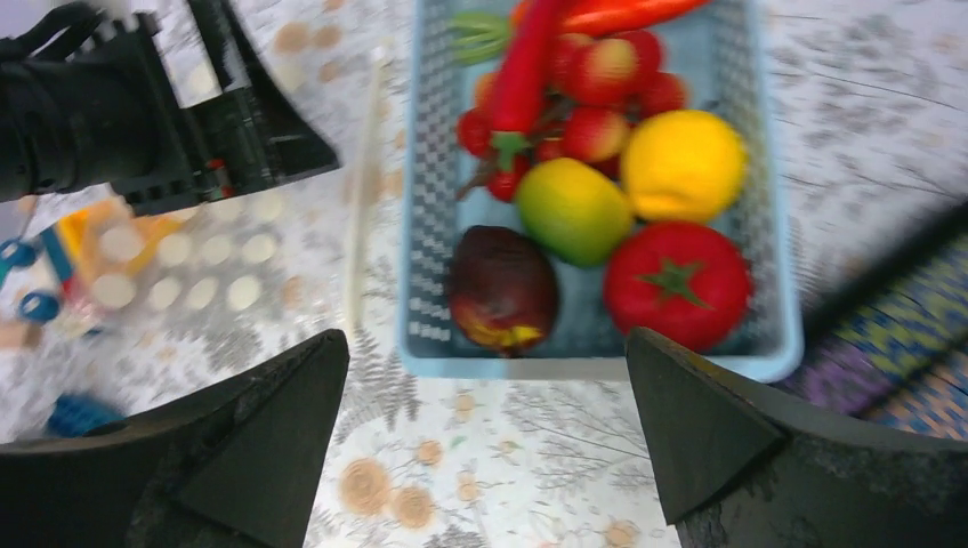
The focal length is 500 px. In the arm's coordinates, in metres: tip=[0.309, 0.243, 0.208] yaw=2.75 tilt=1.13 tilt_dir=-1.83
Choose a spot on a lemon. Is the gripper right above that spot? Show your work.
Lemon: at (684, 156)
Where the gripper would land: (551, 364)
Error right in the picture: about 0.077 m
Error up in the picture: about 0.113 m
Picture right, in the arm's axes = (cos(yaw), sin(yaw)) = (cos(2.75), sin(2.75)) = (-0.924, 0.382)
Picture up, in the arm's axes = (-sin(yaw), cos(yaw)) = (-0.382, -0.924)
Move = error right * picture right + error up * picture up = 0.077 * (-0.924, 0.382) + 0.113 * (-0.382, -0.924) = (-0.114, -0.075) m
Goal = tip + move = (0.309, 0.243) + (-0.114, -0.075) = (0.195, 0.168) m
Length of the move = sqrt((-0.114)^2 + (-0.075)^2) = 0.136 m
Lined up (within 0.02 m)? 0.136 >= 0.02, so no
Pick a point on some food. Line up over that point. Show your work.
Food: at (573, 206)
Where the gripper would land: (551, 364)
Error right in the picture: about 0.015 m
Error up in the picture: about 0.090 m
Picture right, in the arm's axes = (cos(yaw), sin(yaw)) = (cos(2.75), sin(2.75)) = (-0.924, 0.382)
Picture up, in the arm's axes = (-sin(yaw), cos(yaw)) = (-0.382, -0.924)
Move = error right * picture right + error up * picture up = 0.015 * (-0.924, 0.382) + 0.090 * (-0.382, -0.924) = (-0.048, -0.077) m
Goal = tip + move = (0.309, 0.243) + (-0.048, -0.077) = (0.261, 0.166) m
Length of the move = sqrt((-0.048)^2 + (-0.077)^2) = 0.091 m
Lined up already (within 0.02 m)? 0.091 >= 0.02, so no
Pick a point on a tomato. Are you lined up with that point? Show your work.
Tomato: at (677, 290)
Where the gripper would land: (551, 364)
Error right in the picture: about 0.067 m
Error up in the picture: about 0.039 m
Picture right, in the arm's axes = (cos(yaw), sin(yaw)) = (cos(2.75), sin(2.75)) = (-0.924, 0.382)
Picture up, in the arm's axes = (-sin(yaw), cos(yaw)) = (-0.382, -0.924)
Move = error right * picture right + error up * picture up = 0.067 * (-0.924, 0.382) + 0.039 * (-0.382, -0.924) = (-0.077, -0.010) m
Goal = tip + move = (0.309, 0.243) + (-0.077, -0.010) = (0.232, 0.233) m
Length of the move = sqrt((-0.077)^2 + (-0.010)^2) = 0.078 m
Lined up (within 0.02 m)? 0.078 >= 0.02, so no
